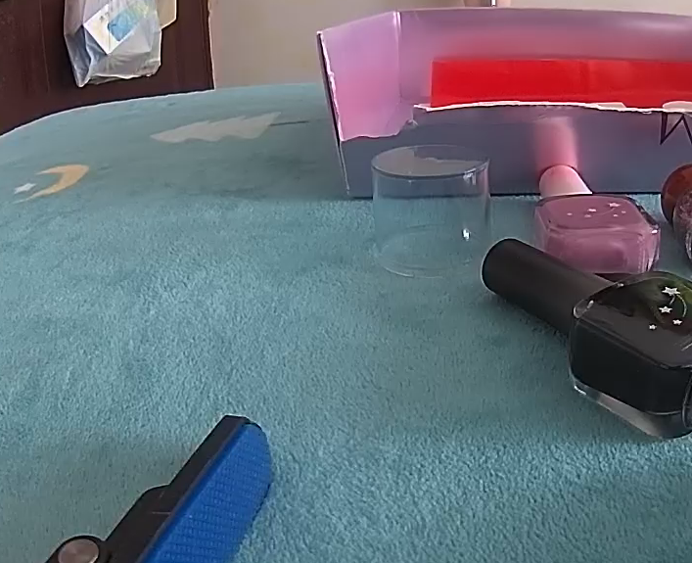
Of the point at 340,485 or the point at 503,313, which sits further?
the point at 503,313

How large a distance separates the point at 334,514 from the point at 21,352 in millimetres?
121

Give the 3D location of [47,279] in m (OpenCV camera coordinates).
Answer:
(-0.118, 0.001, 0.216)

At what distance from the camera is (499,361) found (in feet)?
0.461

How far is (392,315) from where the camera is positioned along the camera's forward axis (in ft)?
0.545

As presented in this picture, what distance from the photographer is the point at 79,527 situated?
108 mm

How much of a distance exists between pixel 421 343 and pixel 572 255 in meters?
0.051

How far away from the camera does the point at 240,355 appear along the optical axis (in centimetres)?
15.7

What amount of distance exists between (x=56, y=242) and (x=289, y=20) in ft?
4.136

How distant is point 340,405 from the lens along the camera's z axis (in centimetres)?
13.4

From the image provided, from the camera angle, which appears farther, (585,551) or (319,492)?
(319,492)

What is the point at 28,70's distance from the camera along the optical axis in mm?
813

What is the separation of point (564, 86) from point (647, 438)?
0.346 meters

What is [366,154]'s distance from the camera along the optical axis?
231mm

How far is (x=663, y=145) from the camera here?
8.10 inches

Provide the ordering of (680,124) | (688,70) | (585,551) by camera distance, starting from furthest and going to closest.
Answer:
1. (688,70)
2. (680,124)
3. (585,551)

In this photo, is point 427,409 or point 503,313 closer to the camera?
point 427,409

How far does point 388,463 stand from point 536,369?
4.4 centimetres

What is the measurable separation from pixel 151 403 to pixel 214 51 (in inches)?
57.08

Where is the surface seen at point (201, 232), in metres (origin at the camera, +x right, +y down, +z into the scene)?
(-0.059, -0.019, 0.238)

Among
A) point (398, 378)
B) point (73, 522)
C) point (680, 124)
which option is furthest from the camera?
point (680, 124)

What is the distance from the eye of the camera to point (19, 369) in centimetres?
16.1

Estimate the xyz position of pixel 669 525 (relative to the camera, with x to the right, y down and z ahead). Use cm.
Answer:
(5.4, 4.4, 8.8)
